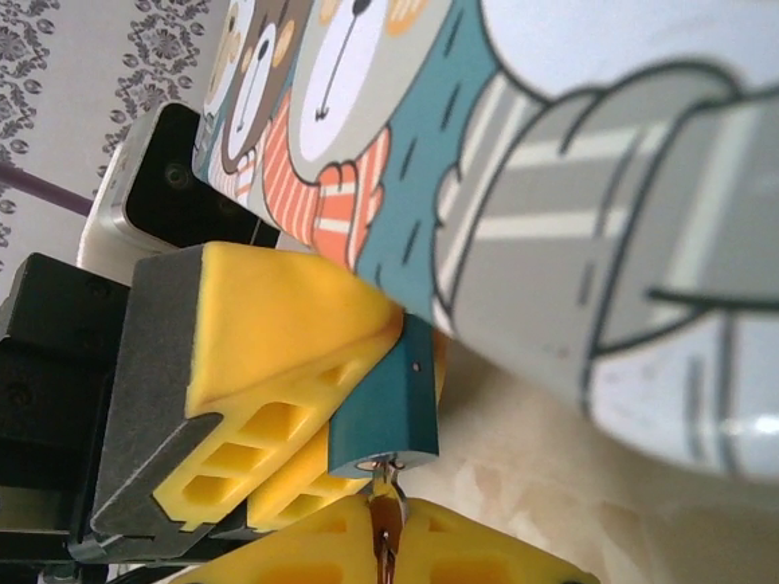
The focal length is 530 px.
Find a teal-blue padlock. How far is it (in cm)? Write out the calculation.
Position in the image: (388, 416)
Endpoints: (346, 397), (435, 393)
Span in the image = sqrt((435 - 346)^2 + (397 - 393)^2) = 89 px
True span: about 1.5 cm
Distance from the camera = focal length * true span / span in the image = 530 * 1.5 / 89 = 8.9 cm
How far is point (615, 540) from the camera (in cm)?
9.9
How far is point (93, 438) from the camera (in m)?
0.122
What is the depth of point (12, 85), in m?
0.508
